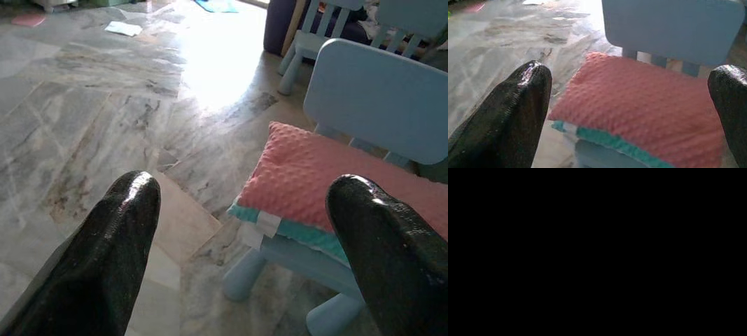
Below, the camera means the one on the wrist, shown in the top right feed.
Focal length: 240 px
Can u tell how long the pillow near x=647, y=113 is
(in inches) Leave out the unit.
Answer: 16.2
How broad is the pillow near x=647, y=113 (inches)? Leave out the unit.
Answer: 9.5
